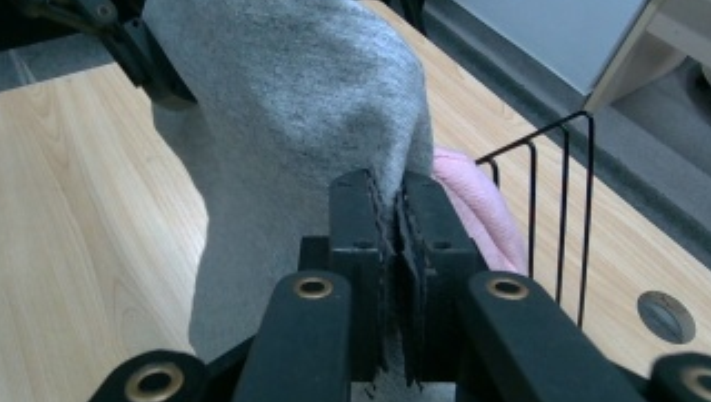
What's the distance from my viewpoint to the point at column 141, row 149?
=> 47.5 cm
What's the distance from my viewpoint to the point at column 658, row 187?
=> 138.7 cm
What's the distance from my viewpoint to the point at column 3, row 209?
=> 41.4 cm
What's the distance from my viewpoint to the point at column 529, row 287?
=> 7.1 cm
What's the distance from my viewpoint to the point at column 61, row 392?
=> 33.3 cm
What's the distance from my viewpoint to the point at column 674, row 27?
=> 125.9 cm
